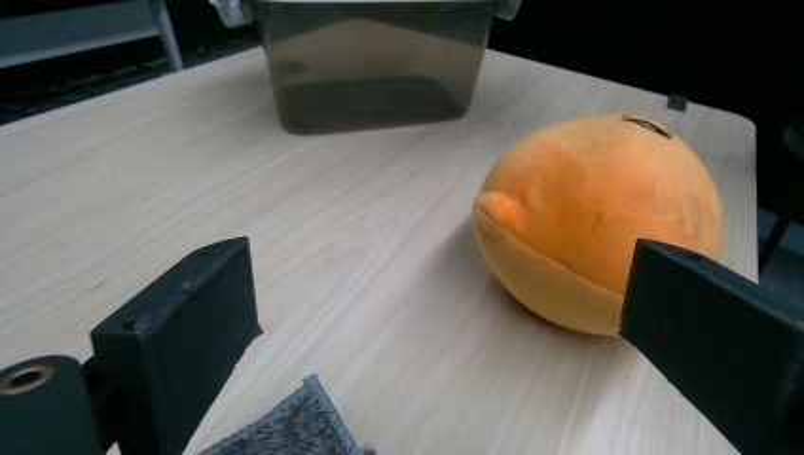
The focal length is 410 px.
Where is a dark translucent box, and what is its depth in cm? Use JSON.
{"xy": [374, 65], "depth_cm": 36.2}
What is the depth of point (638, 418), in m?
0.202
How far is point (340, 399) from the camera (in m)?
0.201
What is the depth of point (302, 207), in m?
0.312
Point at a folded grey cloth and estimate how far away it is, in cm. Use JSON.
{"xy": [285, 431], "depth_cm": 16.2}
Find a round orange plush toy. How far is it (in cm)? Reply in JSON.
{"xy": [598, 218], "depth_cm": 18.6}
